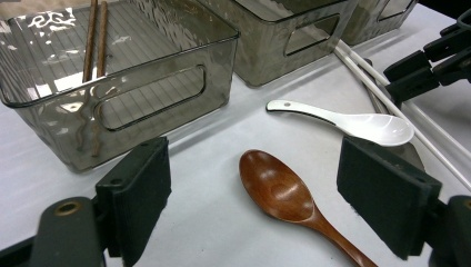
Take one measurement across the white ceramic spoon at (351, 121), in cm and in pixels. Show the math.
Actual size ~ 13.2 cm
Opposite edges: (270, 101), (411, 136)
Size in pixels = sqrt((411 - 270)**2 + (136 - 101)**2) = 145 px
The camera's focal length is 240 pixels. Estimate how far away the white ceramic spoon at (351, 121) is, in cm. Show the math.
Depth = focal length * actual size / size in pixels = 240 * 13.2 / 145 = 21.8 cm
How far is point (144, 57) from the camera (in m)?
0.276
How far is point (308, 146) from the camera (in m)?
0.225
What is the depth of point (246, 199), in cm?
18.6
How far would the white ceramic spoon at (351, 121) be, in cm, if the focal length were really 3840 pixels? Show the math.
Depth = focal length * actual size / size in pixels = 3840 * 13.2 / 145 = 349.6 cm
